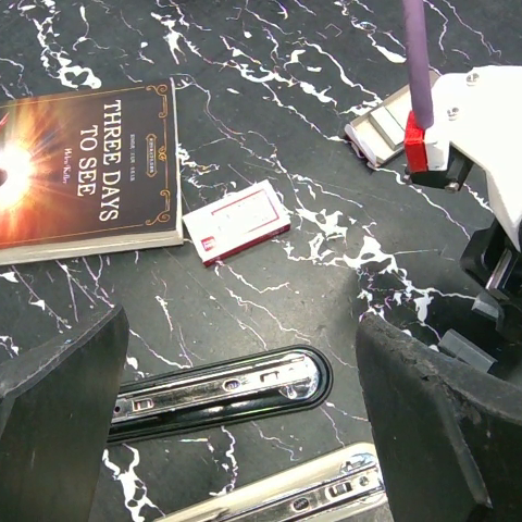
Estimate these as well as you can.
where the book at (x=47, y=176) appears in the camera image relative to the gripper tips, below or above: above
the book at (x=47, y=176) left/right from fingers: left: 149 millimeters
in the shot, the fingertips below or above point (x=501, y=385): above
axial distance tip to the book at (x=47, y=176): 199 millimeters
